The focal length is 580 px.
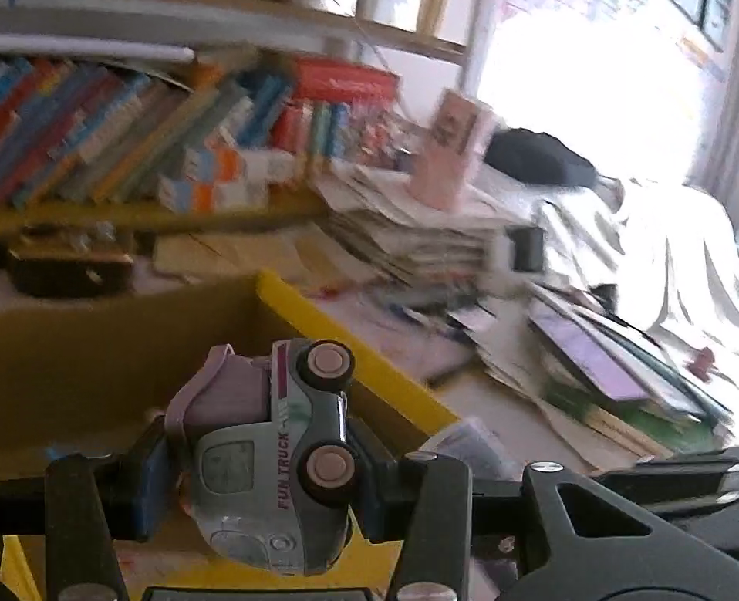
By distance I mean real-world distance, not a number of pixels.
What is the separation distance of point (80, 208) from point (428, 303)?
0.454m

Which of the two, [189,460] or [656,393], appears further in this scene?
[656,393]

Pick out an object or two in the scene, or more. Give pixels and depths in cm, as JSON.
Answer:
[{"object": "toy truck", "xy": [271, 460], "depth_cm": 12.0}]

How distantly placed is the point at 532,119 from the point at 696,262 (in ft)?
3.591

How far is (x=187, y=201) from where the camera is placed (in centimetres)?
72.1

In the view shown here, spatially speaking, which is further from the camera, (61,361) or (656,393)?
(656,393)

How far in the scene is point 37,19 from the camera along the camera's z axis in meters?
0.587

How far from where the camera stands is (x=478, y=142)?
0.775 metres

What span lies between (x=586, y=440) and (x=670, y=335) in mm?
1599

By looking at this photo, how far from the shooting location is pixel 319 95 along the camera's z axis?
860mm

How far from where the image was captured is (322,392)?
5.20 inches

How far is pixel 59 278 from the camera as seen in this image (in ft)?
1.692

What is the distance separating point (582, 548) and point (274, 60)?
902mm

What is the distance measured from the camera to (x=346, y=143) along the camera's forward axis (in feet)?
2.873

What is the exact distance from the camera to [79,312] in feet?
1.077

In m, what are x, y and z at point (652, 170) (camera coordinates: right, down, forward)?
(1.309, -0.570, 2.356)

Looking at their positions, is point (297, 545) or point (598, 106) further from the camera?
point (598, 106)

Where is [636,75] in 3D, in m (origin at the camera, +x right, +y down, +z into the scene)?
(1.071, -0.839, 1.946)
